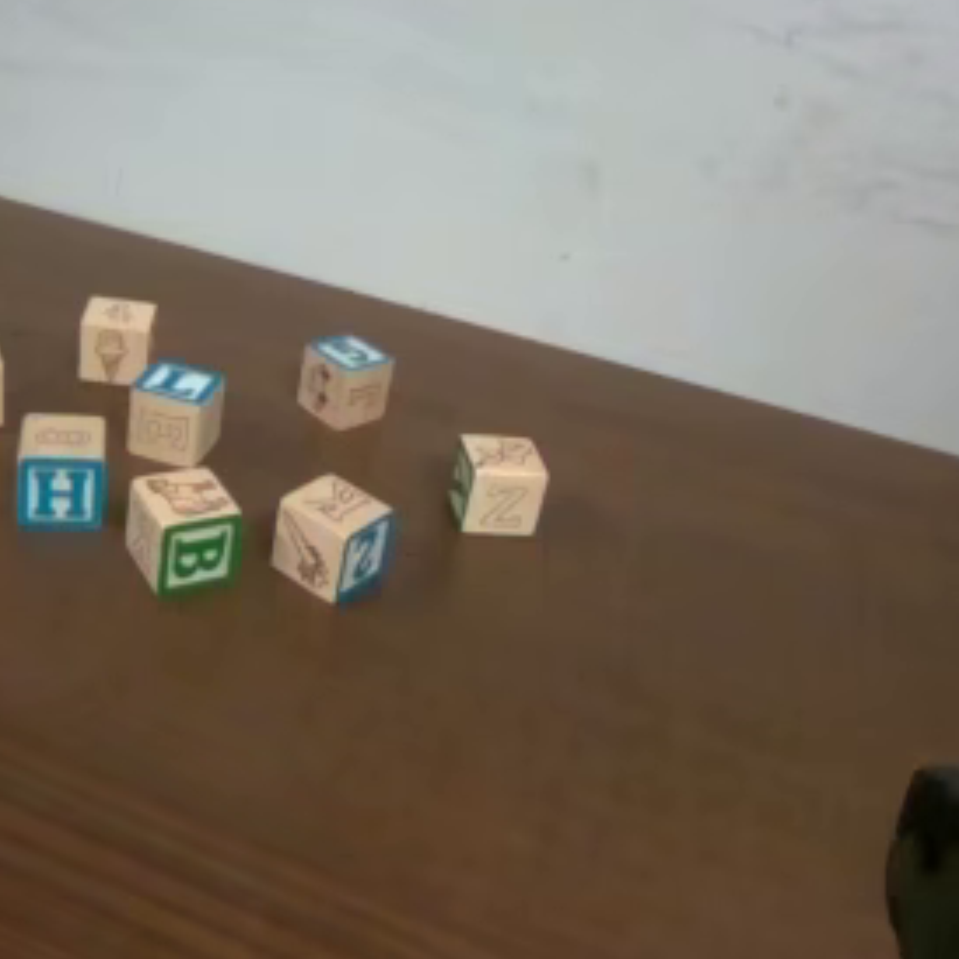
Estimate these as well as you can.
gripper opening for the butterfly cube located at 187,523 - 4.1cm.
